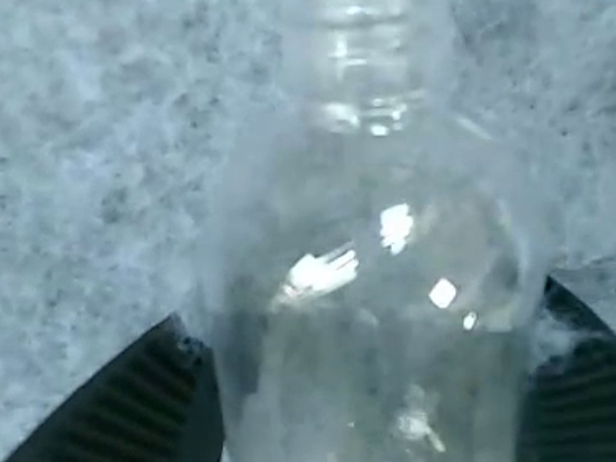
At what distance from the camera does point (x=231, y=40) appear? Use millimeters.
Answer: The camera is 111 mm from point (x=231, y=40).
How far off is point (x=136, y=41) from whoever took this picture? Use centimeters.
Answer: I'd say 11.2 cm.
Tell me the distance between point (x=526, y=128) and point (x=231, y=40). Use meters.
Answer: Straight line: 0.047 m.
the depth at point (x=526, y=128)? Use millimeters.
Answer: It's about 113 mm away.
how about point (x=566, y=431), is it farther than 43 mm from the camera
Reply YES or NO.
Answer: YES
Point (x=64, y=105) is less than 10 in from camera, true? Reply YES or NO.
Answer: YES
